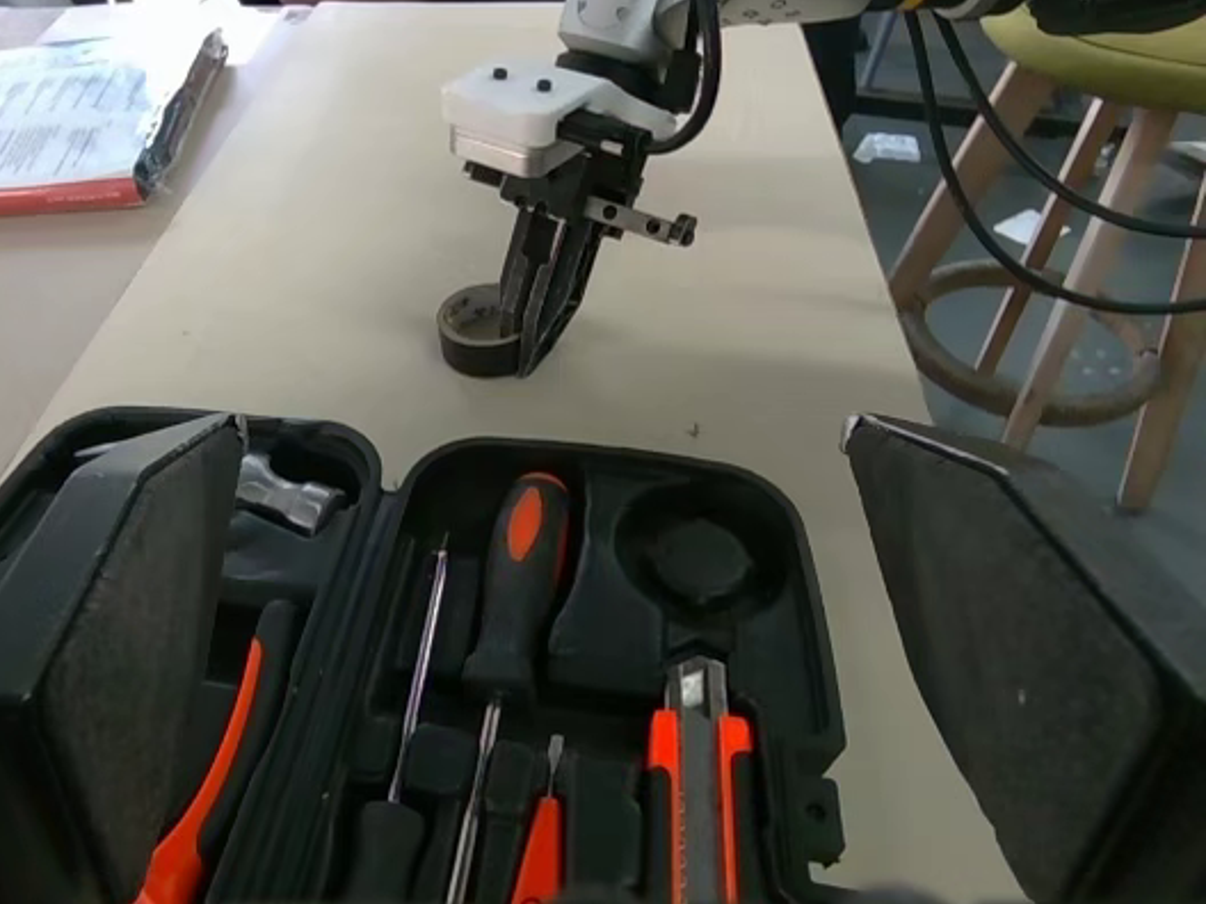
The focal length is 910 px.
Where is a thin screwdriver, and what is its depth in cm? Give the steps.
Location: (524, 567)
Edges: (468, 685), (532, 699)
Apparent size = sqrt((532 - 468)**2 + (699 - 685)**2) = 66 px
True size ~ 1.9 cm
Depth = focal length * true size / apparent size = 910 * 1.9 / 66 = 26.2 cm
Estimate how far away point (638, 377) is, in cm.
37.8
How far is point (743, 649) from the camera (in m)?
0.272
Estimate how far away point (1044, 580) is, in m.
0.069
